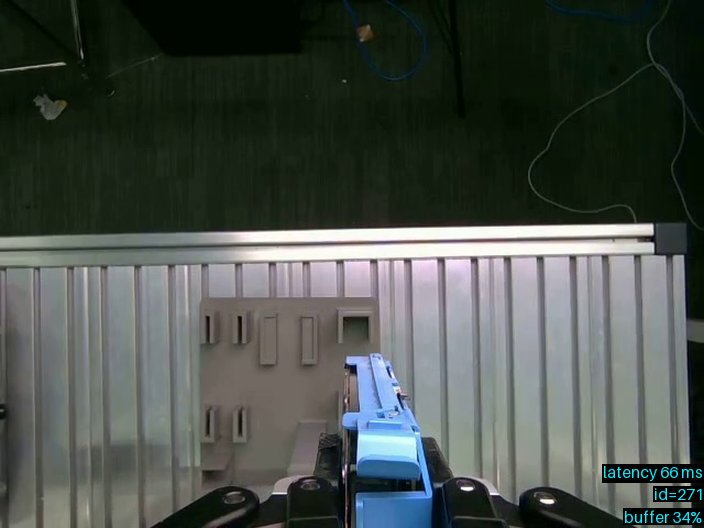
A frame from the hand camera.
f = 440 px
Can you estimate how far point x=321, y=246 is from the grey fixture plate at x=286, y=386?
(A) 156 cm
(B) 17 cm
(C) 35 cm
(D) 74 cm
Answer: (B) 17 cm
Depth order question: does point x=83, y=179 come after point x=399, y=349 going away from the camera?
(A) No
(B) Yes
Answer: (B) Yes
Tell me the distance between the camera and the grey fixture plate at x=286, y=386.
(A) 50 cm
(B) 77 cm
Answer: (A) 50 cm
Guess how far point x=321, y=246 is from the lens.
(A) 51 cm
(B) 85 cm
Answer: (A) 51 cm
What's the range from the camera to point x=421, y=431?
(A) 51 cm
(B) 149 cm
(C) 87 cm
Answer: (A) 51 cm
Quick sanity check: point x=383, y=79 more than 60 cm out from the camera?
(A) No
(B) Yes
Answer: (B) Yes
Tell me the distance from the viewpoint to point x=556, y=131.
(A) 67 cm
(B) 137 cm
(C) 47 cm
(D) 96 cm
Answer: (B) 137 cm
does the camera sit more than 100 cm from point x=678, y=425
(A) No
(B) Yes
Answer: (A) No
